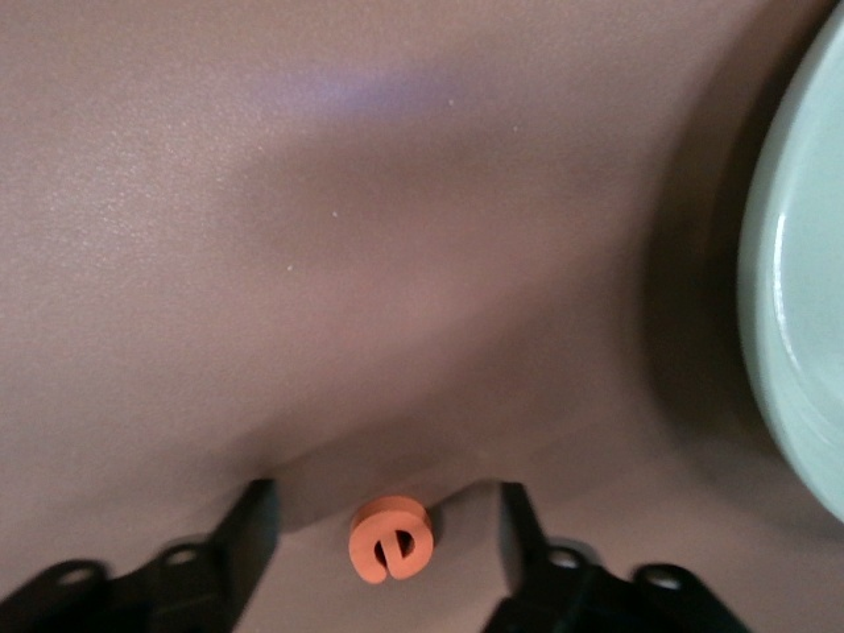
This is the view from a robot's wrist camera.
Question: Tell me the sideways distance I'd have to cover to line up with the green plate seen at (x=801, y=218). Measure in meters. Positive means right.
Answer: 0.111

Question: Does the hand have to go higher or lower in its camera image to point at the green plate?
Answer: up

